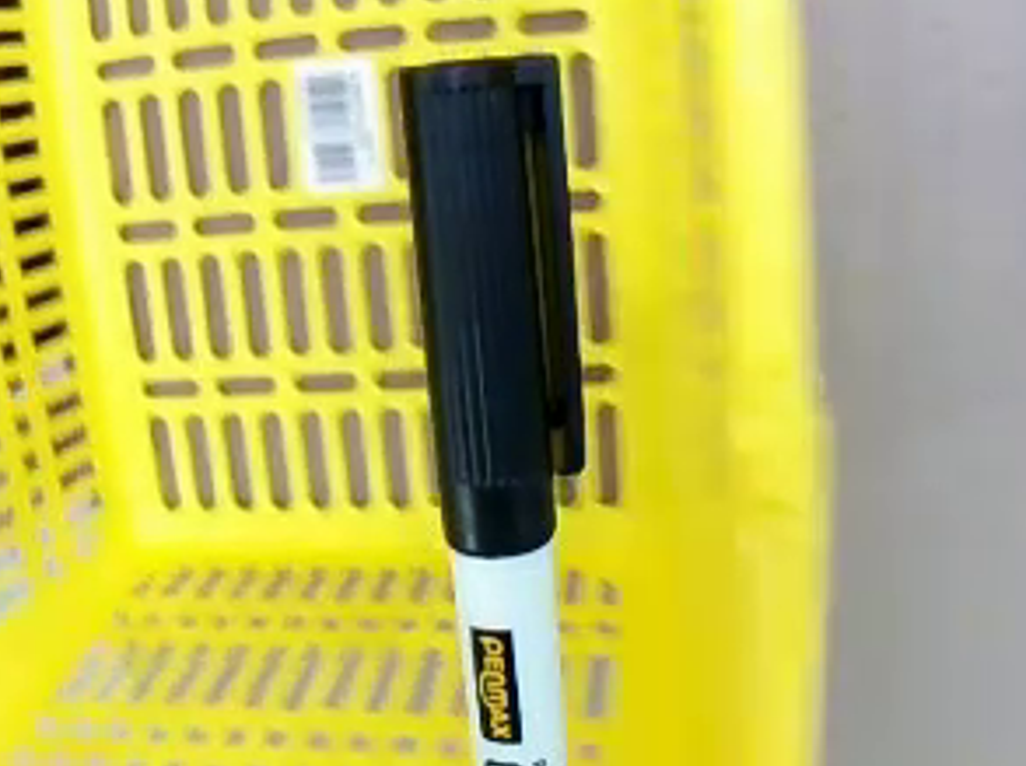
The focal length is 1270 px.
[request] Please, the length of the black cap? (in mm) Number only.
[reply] 46
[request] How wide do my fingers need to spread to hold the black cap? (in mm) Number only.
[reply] 14
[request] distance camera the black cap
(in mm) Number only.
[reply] 108
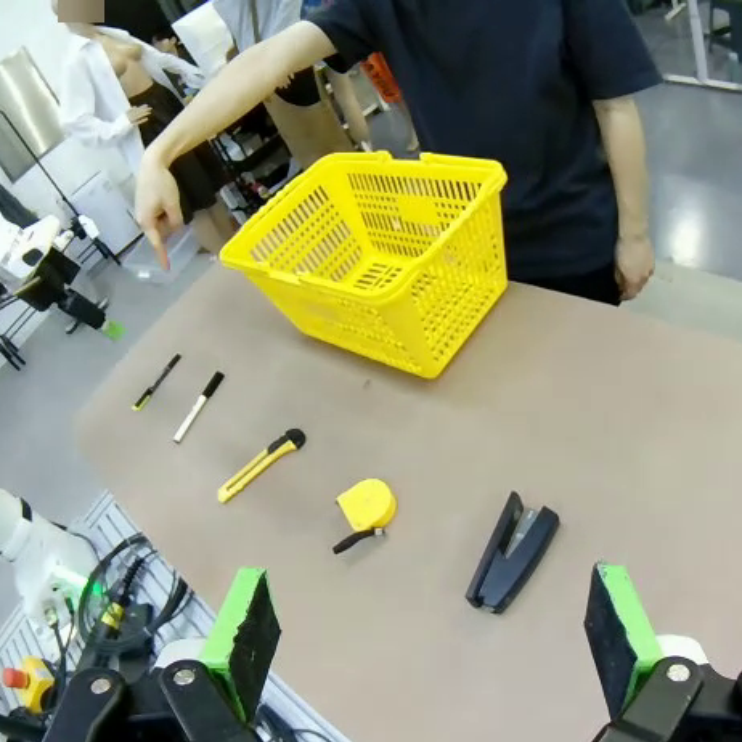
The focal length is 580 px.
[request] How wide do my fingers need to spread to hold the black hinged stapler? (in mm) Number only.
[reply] 51
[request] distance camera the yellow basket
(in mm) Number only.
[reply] 942
